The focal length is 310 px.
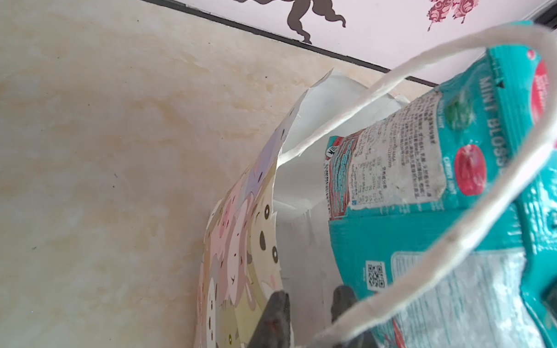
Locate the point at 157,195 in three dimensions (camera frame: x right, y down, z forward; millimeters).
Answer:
(-139, 21, 379)

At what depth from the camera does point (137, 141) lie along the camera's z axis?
394 millimetres

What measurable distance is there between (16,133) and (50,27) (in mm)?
149

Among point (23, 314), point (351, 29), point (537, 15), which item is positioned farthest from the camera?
point (537, 15)

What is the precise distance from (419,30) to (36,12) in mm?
732

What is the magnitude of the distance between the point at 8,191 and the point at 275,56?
41.7 centimetres

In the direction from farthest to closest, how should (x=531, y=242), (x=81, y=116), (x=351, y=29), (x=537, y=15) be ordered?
(x=537, y=15)
(x=351, y=29)
(x=81, y=116)
(x=531, y=242)

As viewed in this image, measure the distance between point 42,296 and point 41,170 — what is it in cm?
11.6

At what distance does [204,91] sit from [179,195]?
161 mm

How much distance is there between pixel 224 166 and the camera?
1.413ft

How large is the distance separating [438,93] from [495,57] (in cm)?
2.8

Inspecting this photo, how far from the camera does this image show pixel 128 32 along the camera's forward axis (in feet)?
1.48

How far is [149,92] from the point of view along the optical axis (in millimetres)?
428

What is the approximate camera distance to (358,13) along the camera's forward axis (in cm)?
62.7

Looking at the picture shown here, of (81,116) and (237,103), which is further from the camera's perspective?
(237,103)

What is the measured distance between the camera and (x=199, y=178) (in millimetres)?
409

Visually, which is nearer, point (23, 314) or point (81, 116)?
point (23, 314)

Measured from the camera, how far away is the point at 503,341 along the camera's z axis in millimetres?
114

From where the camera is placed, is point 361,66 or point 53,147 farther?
point 361,66

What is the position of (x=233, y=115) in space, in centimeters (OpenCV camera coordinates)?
(-6.7, -8.7, 47.3)

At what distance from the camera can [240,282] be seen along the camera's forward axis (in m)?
0.17

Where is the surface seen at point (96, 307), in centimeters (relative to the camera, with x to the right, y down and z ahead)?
(-16.5, 11.2, 31.7)

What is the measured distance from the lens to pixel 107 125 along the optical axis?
0.39 metres
